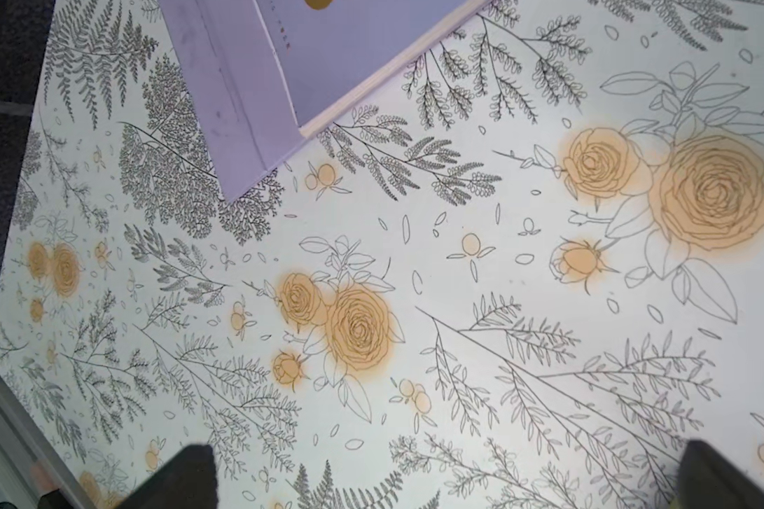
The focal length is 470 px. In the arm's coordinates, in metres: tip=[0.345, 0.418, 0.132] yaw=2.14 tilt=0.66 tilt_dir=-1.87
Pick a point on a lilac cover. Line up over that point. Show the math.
Lilac cover: at (336, 44)
Spot straight below the gripper: (564, 336)
Gap right in the picture ≈ -0.116 m
Gap up in the picture ≈ 0.130 m
Picture right, in the arm's axes = (cos(yaw), sin(yaw)) = (cos(2.14), sin(2.14)) = (-0.539, 0.842)
Picture up, in the arm's axes = (-sin(yaw), cos(yaw)) = (-0.842, -0.539)
Move = gap right × picture right + gap up × picture up = -0.116 × (-0.539, 0.842) + 0.130 × (-0.842, -0.539) = (-0.047, -0.168) m
Goal = tip + move = (0.345, 0.418) + (-0.047, -0.168) = (0.298, 0.250) m
Distance to move = √((-0.047)² + (-0.168)²) = 0.174 m
Already lined up (within 0.02 m)? 0.174 ≥ 0.02, so no
